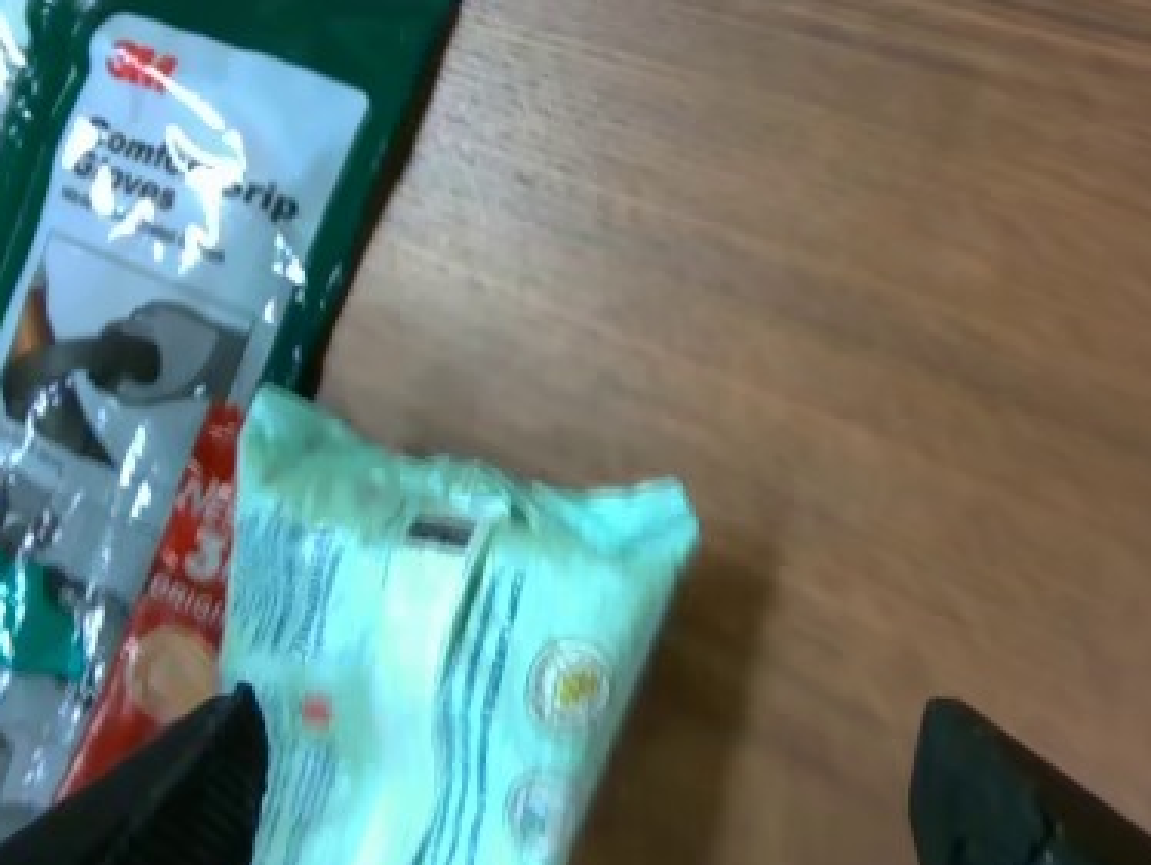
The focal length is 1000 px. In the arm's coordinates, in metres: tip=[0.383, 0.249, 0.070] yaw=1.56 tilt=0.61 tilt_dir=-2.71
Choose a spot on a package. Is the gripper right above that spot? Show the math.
Package: at (450, 592)
Where the gripper would land: (720, 637)
Error right in the image ≈ -0.034 m
Error up in the image ≈ 0.010 m
Image right, in the arm's axes = (cos(yaw), sin(yaw)) = (cos(1.56), sin(1.56)) = (0.011, 1.000)
Image up, in the arm's axes = (-sin(yaw), cos(yaw)) = (-1.000, 0.011)
Move = error right · image right + error up · image up = -0.034 · (0.011, 1.000) + 0.010 · (-1.000, 0.011) = (-0.010, -0.034) m
Target = tip + move = (0.383, 0.249) + (-0.010, -0.034) = (0.373, 0.215) m
Distance to move = √((-0.010)² + (-0.034)²) = 0.035 m
Lined up (within 0.02 m)? 0.035 ≥ 0.02, so no
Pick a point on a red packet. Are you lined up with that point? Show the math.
Red packet: at (161, 678)
Where the gripper would land: (720, 637)
Error right in the image ≈ -0.103 m
Error up in the image ≈ -0.011 m
Image right, in the arm's axes = (cos(yaw), sin(yaw)) = (cos(1.56), sin(1.56)) = (0.011, 1.000)
Image up, in the arm's axes = (-sin(yaw), cos(yaw)) = (-1.000, 0.011)
Move = error right · image right + error up · image up = -0.103 · (0.011, 1.000) + (-0.011) · (-1.000, 0.011) = (0.010, -0.103) m
Target = tip + move = (0.383, 0.249) + (0.010, -0.103) = (0.393, 0.146) m
Distance to move = √(0.010² + (-0.103)²) = 0.103 m
Lined up (within 0.02 m)? 0.103 ≥ 0.02, so no
